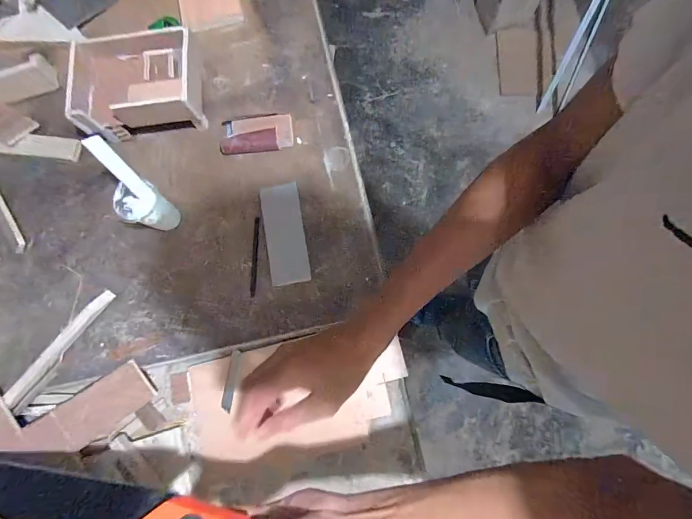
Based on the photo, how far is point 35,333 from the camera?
22.69 inches

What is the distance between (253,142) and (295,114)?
0.302 ft

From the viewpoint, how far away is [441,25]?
165.7cm

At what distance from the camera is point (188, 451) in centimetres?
57.3

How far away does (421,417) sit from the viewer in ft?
4.28

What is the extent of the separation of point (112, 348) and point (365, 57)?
1605mm

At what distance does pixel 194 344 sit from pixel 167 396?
0.406 feet

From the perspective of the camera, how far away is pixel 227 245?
1.941ft

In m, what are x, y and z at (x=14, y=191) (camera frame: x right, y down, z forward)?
(-0.601, -0.124, 0.633)

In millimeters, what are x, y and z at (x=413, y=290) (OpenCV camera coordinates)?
(108, 50, 558)

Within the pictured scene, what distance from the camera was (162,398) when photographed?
1.972 ft

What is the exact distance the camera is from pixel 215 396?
0.59m

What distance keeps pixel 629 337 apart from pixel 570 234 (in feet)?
0.41

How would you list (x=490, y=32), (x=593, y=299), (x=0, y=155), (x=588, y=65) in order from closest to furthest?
(x=593, y=299), (x=0, y=155), (x=588, y=65), (x=490, y=32)

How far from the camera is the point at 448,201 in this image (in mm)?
1484

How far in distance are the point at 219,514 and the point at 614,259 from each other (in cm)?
51.1

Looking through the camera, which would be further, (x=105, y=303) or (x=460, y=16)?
(x=460, y=16)

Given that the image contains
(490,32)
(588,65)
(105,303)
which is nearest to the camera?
(105,303)

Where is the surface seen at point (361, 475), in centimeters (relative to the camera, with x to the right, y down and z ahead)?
(2.5, 35.8, 58.0)

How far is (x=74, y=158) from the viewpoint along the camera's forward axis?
0.64m

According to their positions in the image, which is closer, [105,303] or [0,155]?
[105,303]

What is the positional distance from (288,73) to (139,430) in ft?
2.24

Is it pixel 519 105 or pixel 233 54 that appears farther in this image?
pixel 519 105
